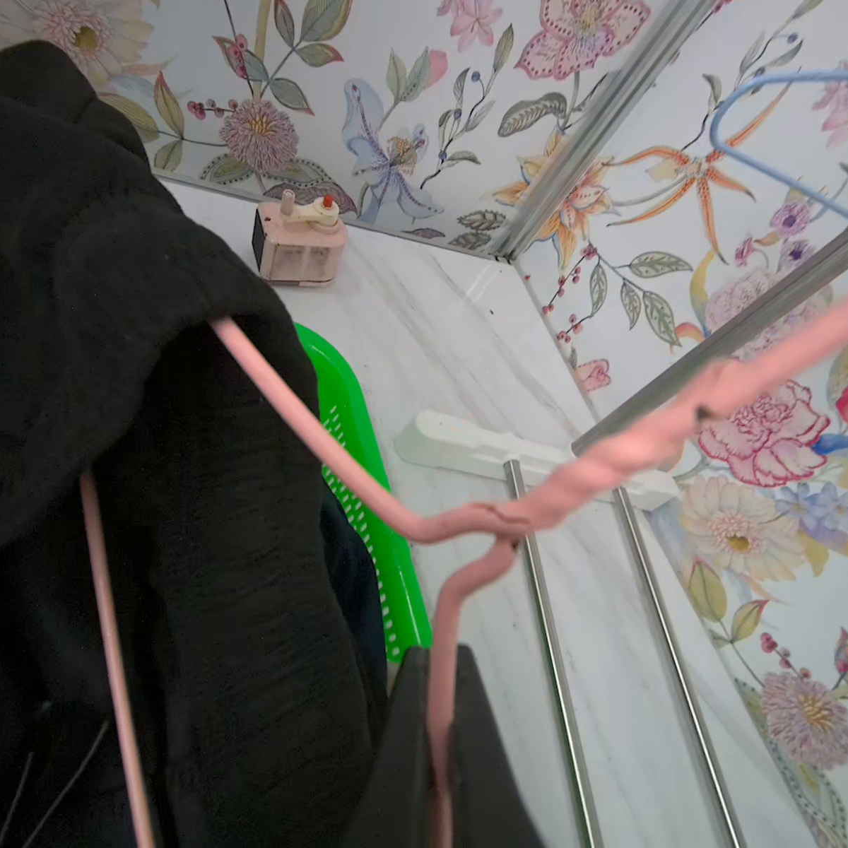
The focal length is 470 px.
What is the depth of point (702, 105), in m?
0.61
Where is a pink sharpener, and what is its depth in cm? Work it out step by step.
Position in the image: (297, 231)
Endpoints: (253, 233), (345, 244)
Span in the image = sqrt((345 - 253)**2 + (244 - 233)**2) = 93 px
True span ~ 8.9 cm
Distance from the camera = focal length * true span / span in the image = 470 * 8.9 / 93 = 45.0 cm
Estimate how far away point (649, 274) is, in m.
0.67
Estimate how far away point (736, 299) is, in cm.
58.1
